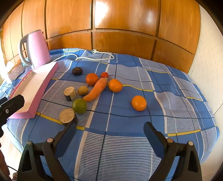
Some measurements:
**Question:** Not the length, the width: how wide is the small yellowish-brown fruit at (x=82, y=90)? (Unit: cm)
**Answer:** 2.9 centimeters

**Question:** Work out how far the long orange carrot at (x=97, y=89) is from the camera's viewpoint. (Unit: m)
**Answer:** 0.222 meters

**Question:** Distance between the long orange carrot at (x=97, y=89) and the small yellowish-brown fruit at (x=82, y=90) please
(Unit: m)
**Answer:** 0.040 meters

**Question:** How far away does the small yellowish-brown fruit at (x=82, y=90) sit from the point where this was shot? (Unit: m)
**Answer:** 0.220 meters

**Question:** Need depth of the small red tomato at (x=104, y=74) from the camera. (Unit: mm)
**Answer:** 278 millimeters

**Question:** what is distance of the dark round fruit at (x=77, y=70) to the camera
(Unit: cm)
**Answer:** 29.5 centimeters

